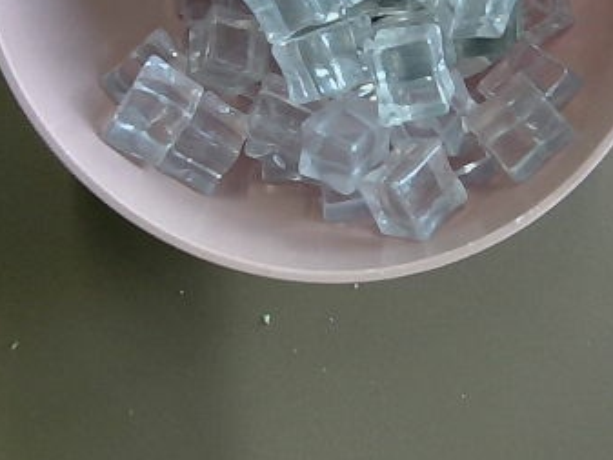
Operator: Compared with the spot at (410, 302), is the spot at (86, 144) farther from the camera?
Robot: no
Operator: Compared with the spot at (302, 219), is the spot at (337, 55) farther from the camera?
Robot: no
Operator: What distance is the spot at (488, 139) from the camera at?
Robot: 26.0 cm
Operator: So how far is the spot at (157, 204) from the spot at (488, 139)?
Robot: 10.3 cm
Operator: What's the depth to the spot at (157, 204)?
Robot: 25.3 cm
